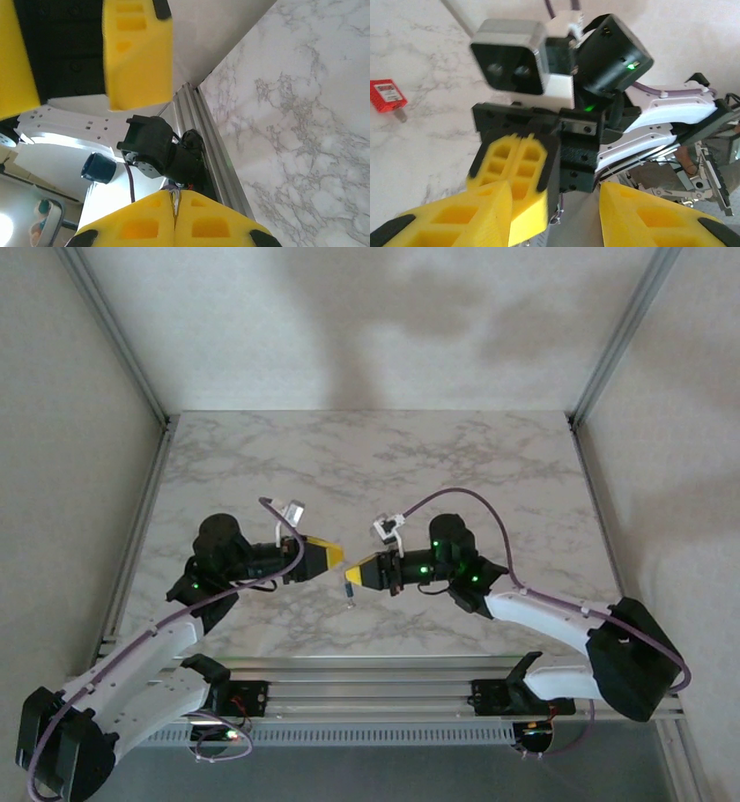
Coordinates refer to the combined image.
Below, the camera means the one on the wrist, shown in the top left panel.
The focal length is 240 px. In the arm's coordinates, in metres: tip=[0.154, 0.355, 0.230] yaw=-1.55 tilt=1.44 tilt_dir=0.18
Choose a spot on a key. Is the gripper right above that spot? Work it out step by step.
Key: at (174, 198)
Spot straight below the gripper: (174, 204)
Gap right in the image ≈ 0.008 m
Gap up in the image ≈ -0.004 m
Image right, in the arm's axes = (cos(yaw), sin(yaw)) = (cos(-1.55), sin(-1.55)) = (0.021, -1.000)
Image up, in the arm's axes = (-sin(yaw), cos(yaw)) = (1.000, 0.021)
Move = gap right × image right + gap up × image up = 0.008 × (0.021, -1.000) + (-0.004) × (1.000, 0.021) = (-0.004, -0.008) m
New position = tip + move = (0.154, 0.355) + (-0.004, -0.008) = (0.150, 0.347) m
Distance to move = √((-0.004)² + (-0.008)²) = 0.009 m
Lined up (within 0.02 m)? 0.009 < 0.02, so yes
